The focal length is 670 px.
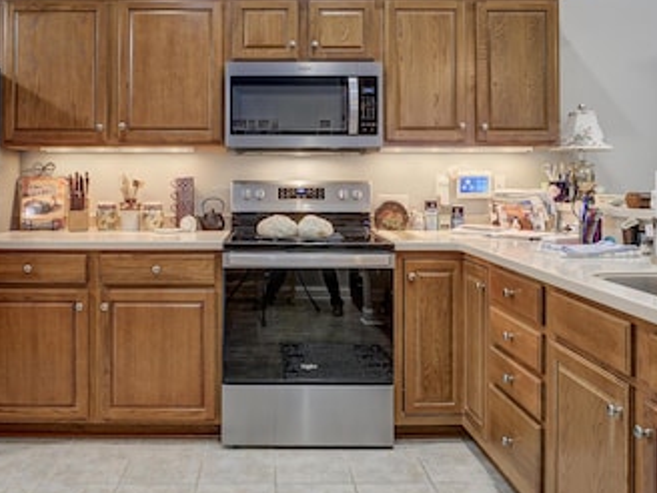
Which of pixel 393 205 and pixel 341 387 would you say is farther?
pixel 393 205

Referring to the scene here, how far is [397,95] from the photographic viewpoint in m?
3.35

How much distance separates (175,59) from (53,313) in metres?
1.36

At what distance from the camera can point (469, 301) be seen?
3.07 m

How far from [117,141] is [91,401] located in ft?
4.13

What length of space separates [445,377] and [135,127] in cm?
189

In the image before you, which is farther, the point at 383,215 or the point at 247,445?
the point at 383,215

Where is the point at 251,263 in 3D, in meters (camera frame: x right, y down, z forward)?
(-0.35, 0.07, 2.98)

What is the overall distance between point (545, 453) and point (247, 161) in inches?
82.2

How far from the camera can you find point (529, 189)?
12.4 ft

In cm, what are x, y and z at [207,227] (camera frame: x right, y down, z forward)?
(-65, -10, 353)

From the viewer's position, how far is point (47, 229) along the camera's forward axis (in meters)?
3.31

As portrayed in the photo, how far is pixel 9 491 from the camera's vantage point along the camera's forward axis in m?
2.47

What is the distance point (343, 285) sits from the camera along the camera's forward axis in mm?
3030

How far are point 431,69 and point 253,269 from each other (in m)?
1.34

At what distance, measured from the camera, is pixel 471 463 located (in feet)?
9.67

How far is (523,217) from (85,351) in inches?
89.3

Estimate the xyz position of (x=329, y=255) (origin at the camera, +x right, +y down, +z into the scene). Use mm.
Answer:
(-6, 36, 3013)

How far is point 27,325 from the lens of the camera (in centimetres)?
293

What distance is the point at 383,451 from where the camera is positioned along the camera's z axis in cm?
306
